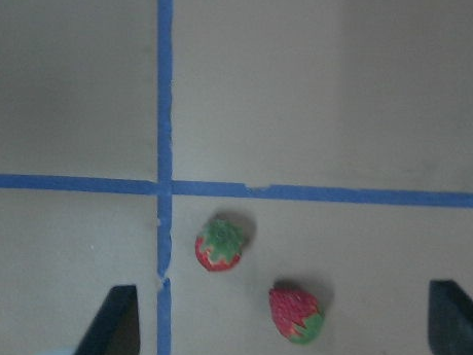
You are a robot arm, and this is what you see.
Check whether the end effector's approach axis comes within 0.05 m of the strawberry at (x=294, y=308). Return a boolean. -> false
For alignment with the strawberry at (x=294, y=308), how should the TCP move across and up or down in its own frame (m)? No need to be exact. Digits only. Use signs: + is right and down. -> [0.02, 0.07]
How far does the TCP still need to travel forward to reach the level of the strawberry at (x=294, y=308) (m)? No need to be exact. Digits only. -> 0.13
